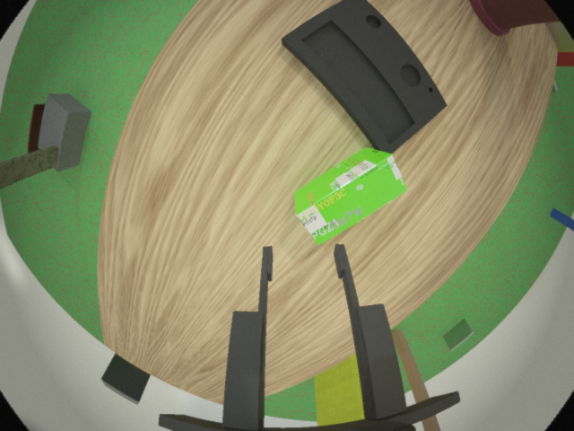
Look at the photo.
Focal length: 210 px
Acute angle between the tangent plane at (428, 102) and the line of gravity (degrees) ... 90 degrees
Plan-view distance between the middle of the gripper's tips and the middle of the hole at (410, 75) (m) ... 0.18 metres
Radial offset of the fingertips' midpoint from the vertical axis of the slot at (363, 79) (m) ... 0.14 metres
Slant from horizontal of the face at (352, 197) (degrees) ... 0 degrees
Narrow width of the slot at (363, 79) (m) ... 0.04 metres
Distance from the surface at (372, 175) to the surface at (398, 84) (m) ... 0.11 metres
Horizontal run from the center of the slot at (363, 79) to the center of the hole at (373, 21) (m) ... 0.07 metres
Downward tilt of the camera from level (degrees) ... 67 degrees
